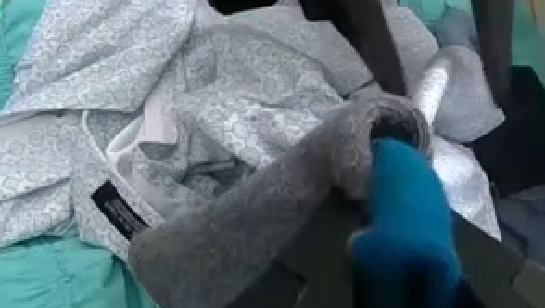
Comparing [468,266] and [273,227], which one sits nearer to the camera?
[468,266]

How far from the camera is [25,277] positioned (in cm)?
28.3

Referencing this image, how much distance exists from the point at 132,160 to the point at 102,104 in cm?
3.7

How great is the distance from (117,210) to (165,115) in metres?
0.061

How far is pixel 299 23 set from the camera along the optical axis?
34.6 centimetres

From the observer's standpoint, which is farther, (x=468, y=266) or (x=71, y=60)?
(x=71, y=60)

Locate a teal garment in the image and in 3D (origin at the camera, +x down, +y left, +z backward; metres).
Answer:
[8,286], at (0.059, 0.117, -0.280)

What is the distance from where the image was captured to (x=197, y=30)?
1.132ft

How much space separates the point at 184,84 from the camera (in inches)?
13.28

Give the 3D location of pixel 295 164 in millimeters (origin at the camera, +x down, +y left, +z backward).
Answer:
(2, -5, -115)

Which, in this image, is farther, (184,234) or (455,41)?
(455,41)

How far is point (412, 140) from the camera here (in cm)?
10.9

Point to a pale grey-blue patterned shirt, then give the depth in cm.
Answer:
(101, 102), 31.7 cm

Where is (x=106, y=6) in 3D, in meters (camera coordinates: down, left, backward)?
(-0.083, 0.092, -0.337)

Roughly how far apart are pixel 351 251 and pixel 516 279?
0.020 metres

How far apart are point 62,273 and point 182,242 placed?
17.3 centimetres

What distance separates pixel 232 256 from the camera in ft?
0.420

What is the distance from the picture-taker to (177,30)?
1.107 feet

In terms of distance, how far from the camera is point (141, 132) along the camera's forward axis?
1.033 ft
